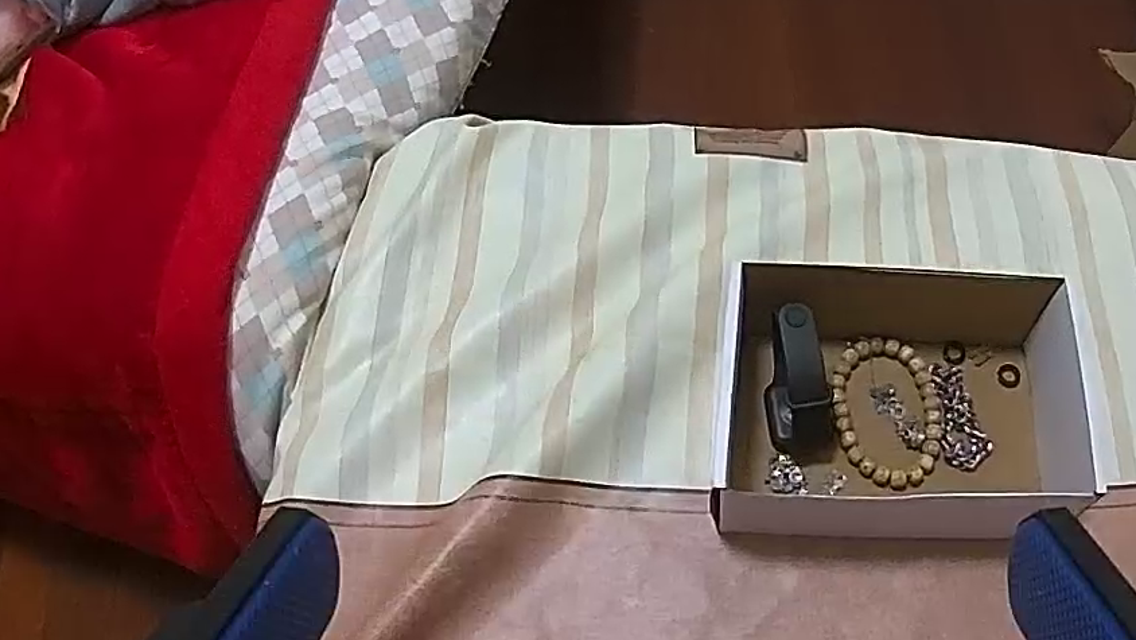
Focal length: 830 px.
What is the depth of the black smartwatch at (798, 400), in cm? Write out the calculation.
Actual size ≈ 8.2 cm
Edge pixels: (798, 302), (798, 458)
Size in the image = 458 - 302 = 156 px
Depth = focal length * actual size / size in the image = 830 * 8.2 / 156 = 43.6 cm
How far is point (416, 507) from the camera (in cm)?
41.7
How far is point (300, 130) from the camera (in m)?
0.54
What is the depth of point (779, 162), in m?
0.53
